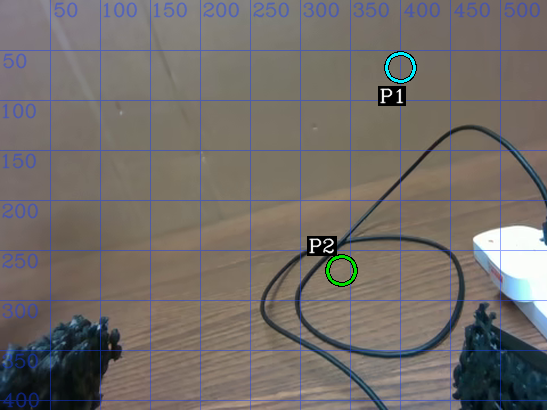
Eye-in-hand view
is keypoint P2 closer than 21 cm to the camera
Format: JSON {"value": false}
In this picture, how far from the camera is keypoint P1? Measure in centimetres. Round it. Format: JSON {"value_cm": 55}
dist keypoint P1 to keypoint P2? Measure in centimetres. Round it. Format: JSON {"value_cm": 33}
